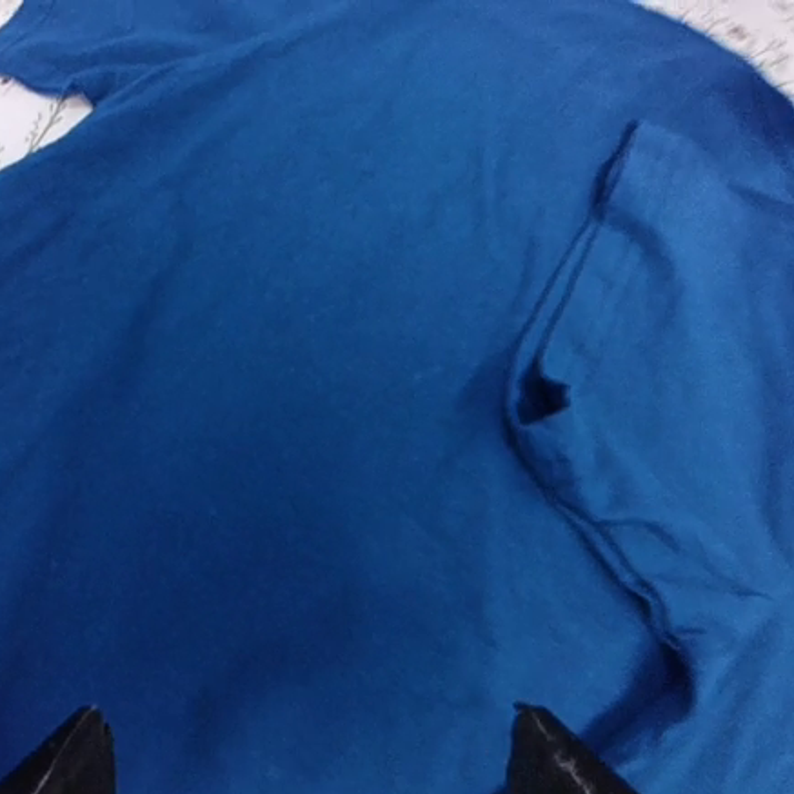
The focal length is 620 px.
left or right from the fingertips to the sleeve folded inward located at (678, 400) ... Right.
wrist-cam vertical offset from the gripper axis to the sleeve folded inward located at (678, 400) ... 1.9 centimeters up.
